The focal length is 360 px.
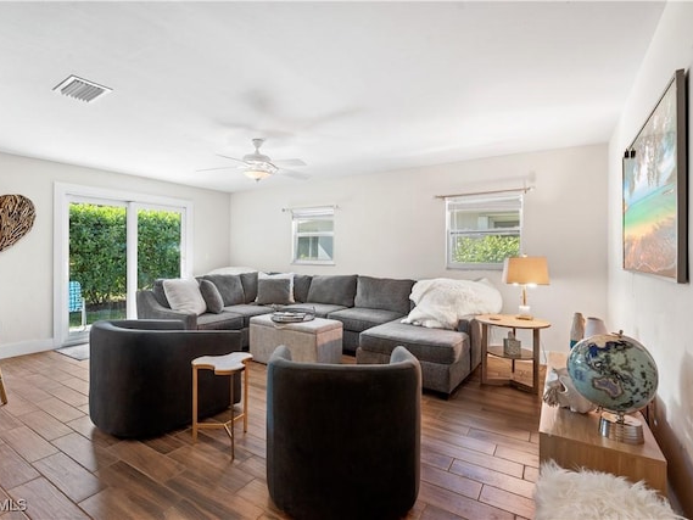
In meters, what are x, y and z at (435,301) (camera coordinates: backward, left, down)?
(-3.65, -0.90, 0.42)

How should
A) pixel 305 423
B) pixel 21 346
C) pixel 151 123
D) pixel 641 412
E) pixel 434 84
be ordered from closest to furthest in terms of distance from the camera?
1. pixel 305 423
2. pixel 641 412
3. pixel 434 84
4. pixel 151 123
5. pixel 21 346

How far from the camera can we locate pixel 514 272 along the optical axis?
3.36 metres

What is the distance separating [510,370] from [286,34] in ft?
11.8

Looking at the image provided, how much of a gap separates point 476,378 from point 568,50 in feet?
9.09

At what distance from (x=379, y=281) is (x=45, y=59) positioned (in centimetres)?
378

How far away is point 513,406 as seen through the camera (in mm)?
2925

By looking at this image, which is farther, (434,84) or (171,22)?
(434,84)

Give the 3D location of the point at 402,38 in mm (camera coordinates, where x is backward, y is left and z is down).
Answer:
(-1916, -296, -1187)

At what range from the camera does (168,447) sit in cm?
216

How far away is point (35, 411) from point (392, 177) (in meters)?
4.45

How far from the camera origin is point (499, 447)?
2.29m

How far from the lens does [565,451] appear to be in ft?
5.03

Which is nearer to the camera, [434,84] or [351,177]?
[434,84]

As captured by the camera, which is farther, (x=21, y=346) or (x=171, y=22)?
(x=21, y=346)

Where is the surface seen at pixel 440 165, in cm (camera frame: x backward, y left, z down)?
(-459, -119, -121)

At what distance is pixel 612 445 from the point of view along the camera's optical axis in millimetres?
1480

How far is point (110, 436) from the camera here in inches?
89.3

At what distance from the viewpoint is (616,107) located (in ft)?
9.40

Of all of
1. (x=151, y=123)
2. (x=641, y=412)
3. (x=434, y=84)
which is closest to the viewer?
(x=641, y=412)

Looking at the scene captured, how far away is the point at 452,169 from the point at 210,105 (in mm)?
2989

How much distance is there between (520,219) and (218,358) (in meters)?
3.55

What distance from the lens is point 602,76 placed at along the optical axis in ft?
7.80
